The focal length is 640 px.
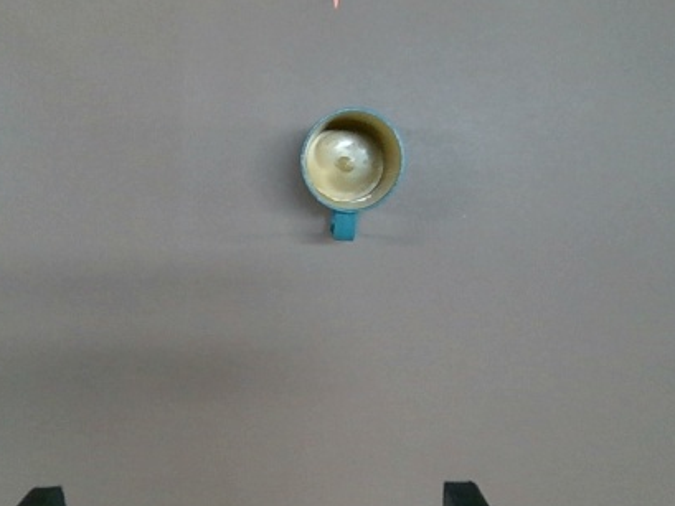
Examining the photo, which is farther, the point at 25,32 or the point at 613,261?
the point at 613,261

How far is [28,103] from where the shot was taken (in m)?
0.582

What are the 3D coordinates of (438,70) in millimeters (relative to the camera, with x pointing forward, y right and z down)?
(600, 92, -170)

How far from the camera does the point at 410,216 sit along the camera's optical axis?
2.011 feet

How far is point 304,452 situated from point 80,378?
0.234 metres

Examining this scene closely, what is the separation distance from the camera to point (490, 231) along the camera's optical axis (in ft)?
2.029

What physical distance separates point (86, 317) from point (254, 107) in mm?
259

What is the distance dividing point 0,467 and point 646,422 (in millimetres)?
647

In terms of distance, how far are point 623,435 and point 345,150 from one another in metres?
0.394

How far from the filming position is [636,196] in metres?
0.623

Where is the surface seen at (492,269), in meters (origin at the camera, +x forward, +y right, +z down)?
(0.622, 0.148, 0.016)

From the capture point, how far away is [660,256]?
0.630m

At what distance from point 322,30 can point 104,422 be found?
0.433m

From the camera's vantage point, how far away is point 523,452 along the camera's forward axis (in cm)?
64.3

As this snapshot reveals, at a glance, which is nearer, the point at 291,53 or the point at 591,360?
the point at 291,53

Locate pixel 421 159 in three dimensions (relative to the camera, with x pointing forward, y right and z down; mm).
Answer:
(608, 78, -88)

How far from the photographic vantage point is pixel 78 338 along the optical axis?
60.7 cm

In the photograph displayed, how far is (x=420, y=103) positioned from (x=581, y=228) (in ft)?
0.641

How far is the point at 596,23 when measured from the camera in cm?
60.4

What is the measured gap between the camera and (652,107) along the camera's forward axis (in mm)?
615

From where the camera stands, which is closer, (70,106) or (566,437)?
(70,106)
